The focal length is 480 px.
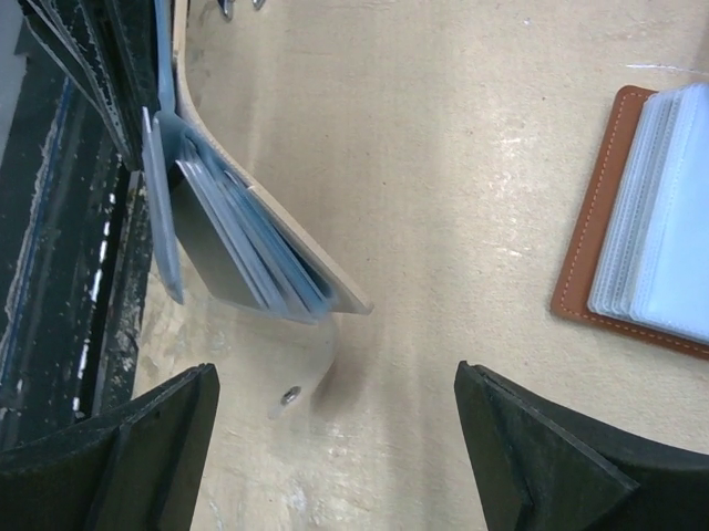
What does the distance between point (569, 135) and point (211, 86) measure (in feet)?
0.699

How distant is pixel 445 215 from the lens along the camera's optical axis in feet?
0.749

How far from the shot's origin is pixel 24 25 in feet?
1.246

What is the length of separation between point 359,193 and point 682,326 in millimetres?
148

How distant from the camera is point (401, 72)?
0.258m

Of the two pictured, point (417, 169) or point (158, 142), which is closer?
point (158, 142)

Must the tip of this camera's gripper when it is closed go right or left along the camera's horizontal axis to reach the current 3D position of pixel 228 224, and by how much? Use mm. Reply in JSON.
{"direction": "left", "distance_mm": 32}

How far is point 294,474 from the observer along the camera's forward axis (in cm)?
21.9

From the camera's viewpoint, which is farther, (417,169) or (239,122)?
(239,122)

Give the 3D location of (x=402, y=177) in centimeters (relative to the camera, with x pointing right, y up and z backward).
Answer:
(2.4, 4.4, -24.1)

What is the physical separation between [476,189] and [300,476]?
155 millimetres

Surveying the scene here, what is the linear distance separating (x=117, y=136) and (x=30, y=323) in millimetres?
176

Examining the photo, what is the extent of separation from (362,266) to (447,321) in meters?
0.049

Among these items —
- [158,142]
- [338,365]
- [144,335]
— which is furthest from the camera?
[144,335]

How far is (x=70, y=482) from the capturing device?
0.068 m

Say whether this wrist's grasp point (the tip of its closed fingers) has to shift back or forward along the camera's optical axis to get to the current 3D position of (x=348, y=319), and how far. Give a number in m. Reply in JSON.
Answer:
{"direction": "forward", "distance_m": 0.085}

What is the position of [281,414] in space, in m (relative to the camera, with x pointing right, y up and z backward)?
(-0.035, -0.071, -0.228)

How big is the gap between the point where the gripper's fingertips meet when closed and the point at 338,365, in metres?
0.081

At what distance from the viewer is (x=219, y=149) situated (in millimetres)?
141

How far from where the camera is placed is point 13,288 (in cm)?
30.3

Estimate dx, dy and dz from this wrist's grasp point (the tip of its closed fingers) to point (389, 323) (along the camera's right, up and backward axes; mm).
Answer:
(22, 11, -77)

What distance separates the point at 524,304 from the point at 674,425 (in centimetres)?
6.8

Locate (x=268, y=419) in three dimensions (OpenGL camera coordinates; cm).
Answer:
(-4.2, -7.5, -23.0)

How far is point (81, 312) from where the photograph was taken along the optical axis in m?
0.283

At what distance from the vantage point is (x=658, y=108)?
193 millimetres

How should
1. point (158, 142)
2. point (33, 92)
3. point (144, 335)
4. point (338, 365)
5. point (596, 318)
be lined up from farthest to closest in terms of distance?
point (33, 92), point (144, 335), point (338, 365), point (596, 318), point (158, 142)

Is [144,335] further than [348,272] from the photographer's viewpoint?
Yes
